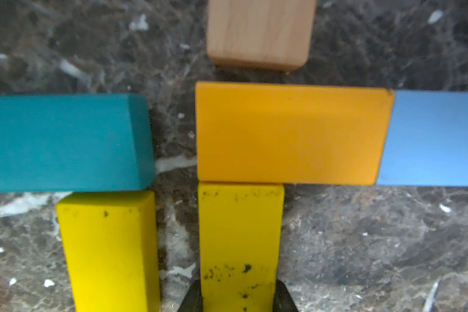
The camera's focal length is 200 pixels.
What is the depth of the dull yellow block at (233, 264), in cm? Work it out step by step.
Real span ~ 2.8 cm
Edge pixels: (201, 264), (276, 266)
Span in pixels = sqrt((276 - 201)**2 + (266 - 264)**2) = 75 px
Depth = focal length * real span / span in pixels = 200 * 2.8 / 75 = 7.5 cm
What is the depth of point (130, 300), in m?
0.08
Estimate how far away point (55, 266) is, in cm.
9.4
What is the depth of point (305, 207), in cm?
8.7
